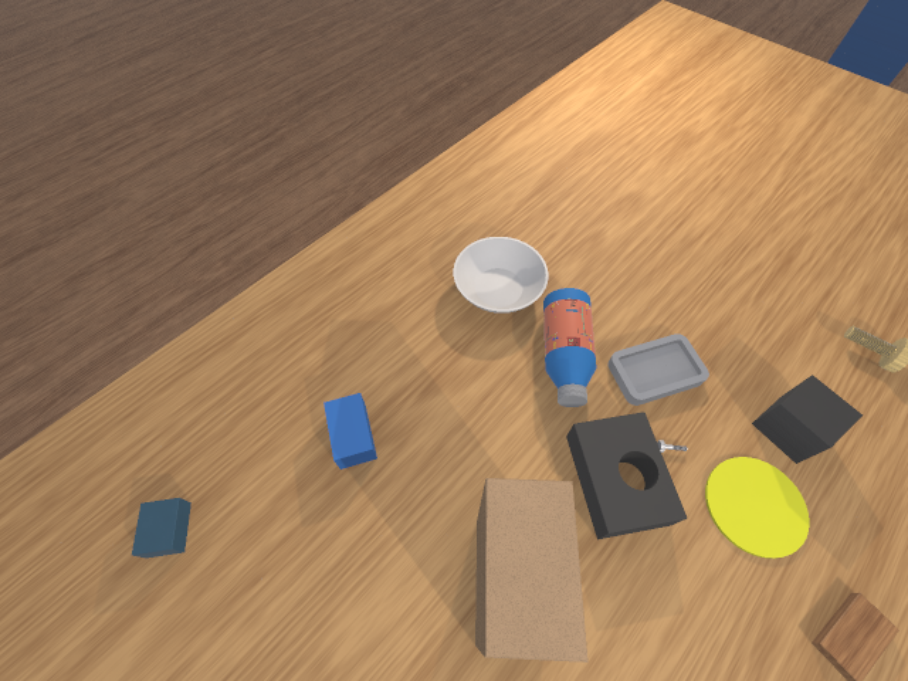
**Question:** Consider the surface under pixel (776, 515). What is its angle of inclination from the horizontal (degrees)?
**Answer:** 0

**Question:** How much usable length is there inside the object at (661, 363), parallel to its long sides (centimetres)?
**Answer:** 7.9

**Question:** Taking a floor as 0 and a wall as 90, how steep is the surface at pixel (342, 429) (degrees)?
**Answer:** 0

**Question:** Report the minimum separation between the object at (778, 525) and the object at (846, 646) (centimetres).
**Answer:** 5.0

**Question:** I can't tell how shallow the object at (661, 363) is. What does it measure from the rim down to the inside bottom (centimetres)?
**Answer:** 0.8

